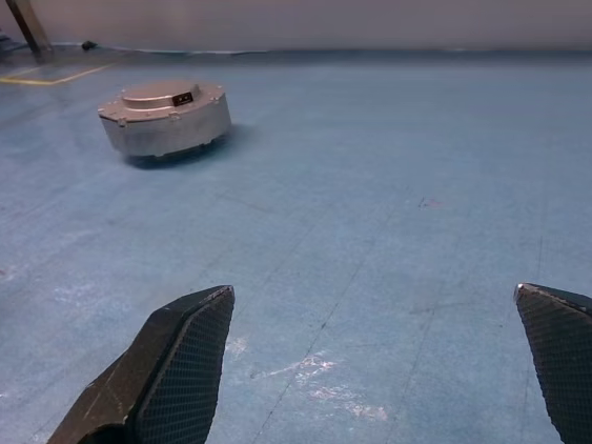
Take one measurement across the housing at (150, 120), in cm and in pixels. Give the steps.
Real size ~ 9.0 cm
Edge pixels: (106, 131), (226, 102)
Apparent size = sqrt((226 - 106)**2 + (131 - 102)**2) = 123 px
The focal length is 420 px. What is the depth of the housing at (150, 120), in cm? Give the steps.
Distance = focal length * real size / apparent size = 420 * 9.0 / 123 = 30.7 cm
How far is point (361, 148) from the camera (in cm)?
30.0
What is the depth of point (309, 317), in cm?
17.2
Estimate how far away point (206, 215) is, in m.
0.245
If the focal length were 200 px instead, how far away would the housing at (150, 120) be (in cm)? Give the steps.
Distance = focal length * real size / apparent size = 200 * 9.0 / 123 = 14.6 cm
